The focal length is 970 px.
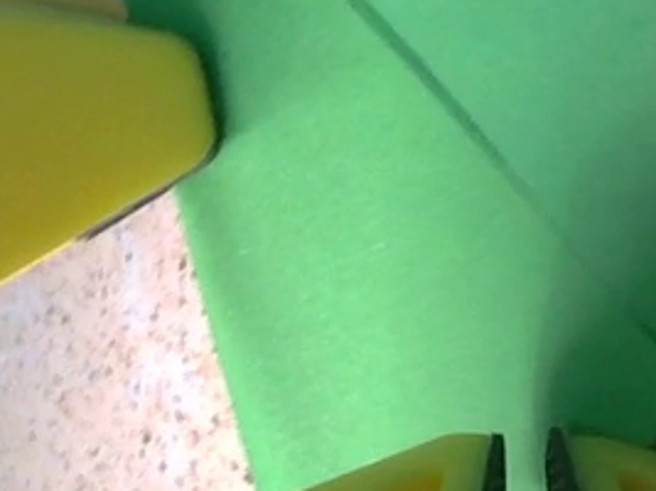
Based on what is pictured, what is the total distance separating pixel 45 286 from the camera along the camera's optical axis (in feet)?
0.833

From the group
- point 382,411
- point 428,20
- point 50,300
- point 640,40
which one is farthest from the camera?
point 50,300

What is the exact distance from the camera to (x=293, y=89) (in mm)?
116

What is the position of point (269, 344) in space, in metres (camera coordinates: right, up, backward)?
(-0.008, -0.013, -0.138)

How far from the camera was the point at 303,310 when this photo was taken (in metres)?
0.127

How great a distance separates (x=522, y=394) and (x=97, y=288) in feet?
0.464

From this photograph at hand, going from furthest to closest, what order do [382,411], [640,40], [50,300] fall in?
[50,300] > [382,411] > [640,40]

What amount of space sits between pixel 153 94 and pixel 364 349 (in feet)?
0.125

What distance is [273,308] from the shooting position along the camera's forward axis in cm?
13.3

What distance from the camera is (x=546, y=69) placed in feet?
0.276

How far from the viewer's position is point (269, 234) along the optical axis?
0.128 meters

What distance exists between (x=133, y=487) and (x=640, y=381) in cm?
15.8

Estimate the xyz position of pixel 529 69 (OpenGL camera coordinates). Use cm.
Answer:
(1.8, 1.6, -8.6)

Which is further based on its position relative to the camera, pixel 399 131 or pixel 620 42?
pixel 399 131

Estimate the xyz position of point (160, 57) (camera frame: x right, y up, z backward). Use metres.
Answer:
(-0.019, 0.021, -0.113)

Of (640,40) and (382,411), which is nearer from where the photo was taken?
(640,40)

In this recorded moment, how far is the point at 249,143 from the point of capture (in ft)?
0.411

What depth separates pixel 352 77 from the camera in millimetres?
107

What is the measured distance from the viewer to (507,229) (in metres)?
0.093

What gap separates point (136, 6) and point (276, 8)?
1.38 inches

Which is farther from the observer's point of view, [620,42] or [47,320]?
[47,320]

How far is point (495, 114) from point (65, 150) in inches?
1.80

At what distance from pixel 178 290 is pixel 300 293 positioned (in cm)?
6.1
